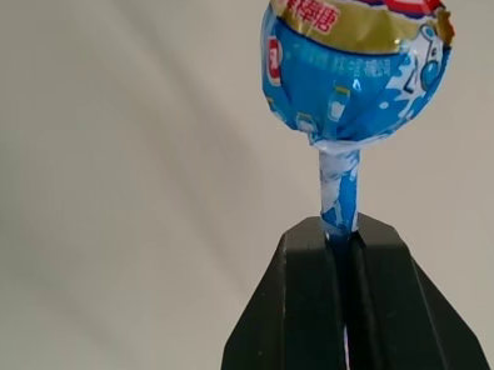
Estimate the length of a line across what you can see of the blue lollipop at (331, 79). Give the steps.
Real size ≈ 2.7 cm
Edge pixels: (261, 39), (404, 122)
Apparent size = sqrt((404 - 261)^2 + (122 - 39)^2) = 165 px
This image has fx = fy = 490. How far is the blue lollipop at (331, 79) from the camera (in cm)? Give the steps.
Distance from the camera = focal length * real size / apparent size = 490 * 2.7 / 165 = 8.0 cm
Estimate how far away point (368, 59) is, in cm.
7.4
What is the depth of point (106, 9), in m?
0.164
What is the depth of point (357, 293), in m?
0.074
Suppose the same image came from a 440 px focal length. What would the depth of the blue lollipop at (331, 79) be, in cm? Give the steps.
Distance from the camera = focal length * real size / apparent size = 440 * 2.7 / 165 = 7.2 cm
